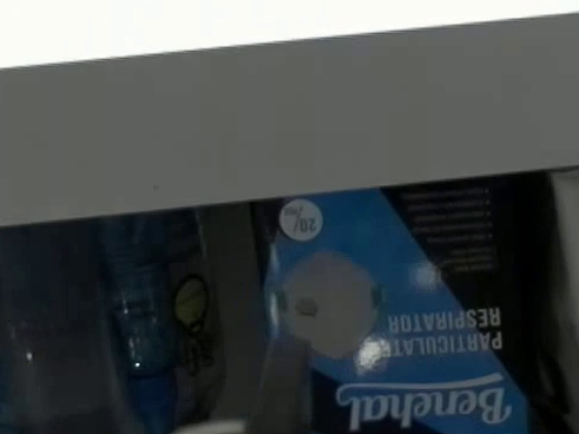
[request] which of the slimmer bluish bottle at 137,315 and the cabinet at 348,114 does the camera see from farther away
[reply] slimmer bluish bottle
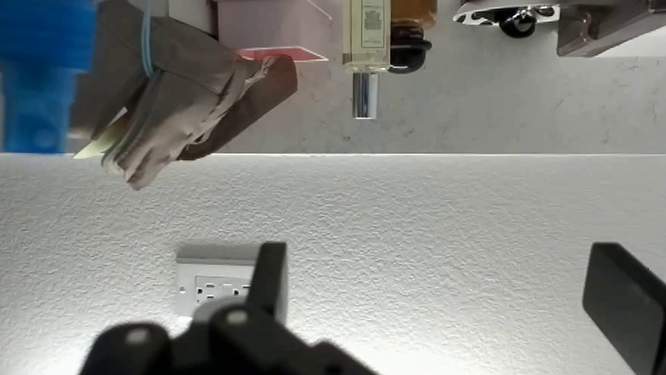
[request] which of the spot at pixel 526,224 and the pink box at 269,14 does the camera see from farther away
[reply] spot at pixel 526,224
